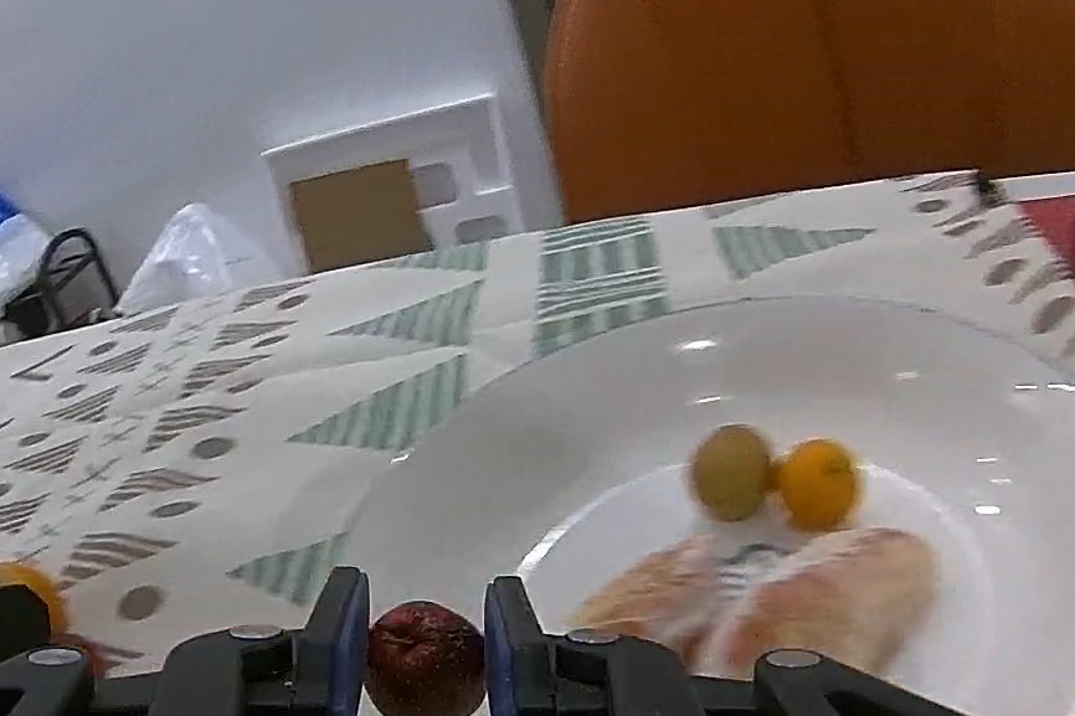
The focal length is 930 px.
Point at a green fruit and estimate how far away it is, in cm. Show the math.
Pixel: (731, 470)
Edges: (730, 425), (730, 523)
Size in the image = 523 − 425 = 98 px
Physical size ≈ 2.7 cm
Distance = focal length × physical size ÷ size in the image = 930 × 2.7 ÷ 98 = 25.6 cm
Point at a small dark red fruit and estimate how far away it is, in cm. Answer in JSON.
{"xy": [426, 666], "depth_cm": 12.1}
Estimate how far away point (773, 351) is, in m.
0.280
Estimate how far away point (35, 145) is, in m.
1.861
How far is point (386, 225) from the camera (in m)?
1.748
